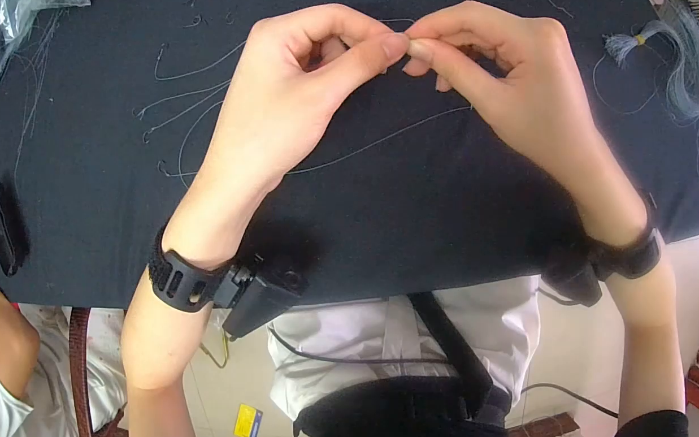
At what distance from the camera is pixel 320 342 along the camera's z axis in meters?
0.429

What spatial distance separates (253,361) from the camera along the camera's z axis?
1033mm

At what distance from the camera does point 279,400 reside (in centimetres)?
43.8

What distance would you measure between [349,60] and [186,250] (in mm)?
123

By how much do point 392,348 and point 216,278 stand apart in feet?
0.999

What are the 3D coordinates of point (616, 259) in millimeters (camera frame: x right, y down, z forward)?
(180, 29, 183)

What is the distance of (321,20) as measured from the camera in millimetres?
147

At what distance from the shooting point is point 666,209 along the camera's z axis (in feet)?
0.741

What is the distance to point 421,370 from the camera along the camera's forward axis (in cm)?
40.1

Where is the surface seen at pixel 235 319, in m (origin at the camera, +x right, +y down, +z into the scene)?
(-0.075, 0.065, 0.212)

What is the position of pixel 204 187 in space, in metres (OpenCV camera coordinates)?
(-0.068, -0.014, 0.151)

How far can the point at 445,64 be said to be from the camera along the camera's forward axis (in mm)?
155

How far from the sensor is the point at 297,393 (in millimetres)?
421

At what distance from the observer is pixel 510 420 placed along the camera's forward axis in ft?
3.047
